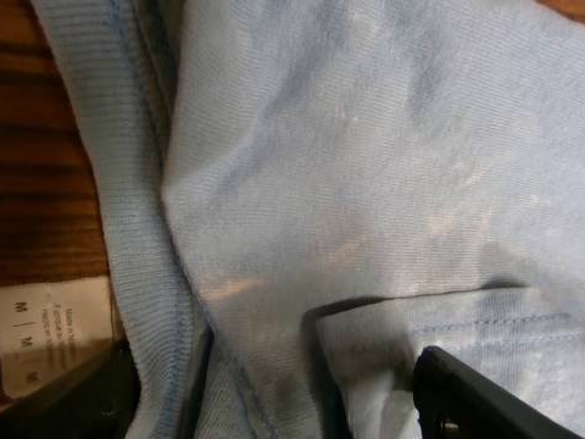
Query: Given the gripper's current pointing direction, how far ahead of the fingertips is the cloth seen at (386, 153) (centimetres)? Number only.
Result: 2.6
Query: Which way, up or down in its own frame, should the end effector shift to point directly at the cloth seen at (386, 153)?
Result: up
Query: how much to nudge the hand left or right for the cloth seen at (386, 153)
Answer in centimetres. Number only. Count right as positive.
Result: +2.8
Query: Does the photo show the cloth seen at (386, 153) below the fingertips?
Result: no
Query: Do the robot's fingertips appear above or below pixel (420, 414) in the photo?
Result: above
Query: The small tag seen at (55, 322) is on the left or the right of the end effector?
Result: left
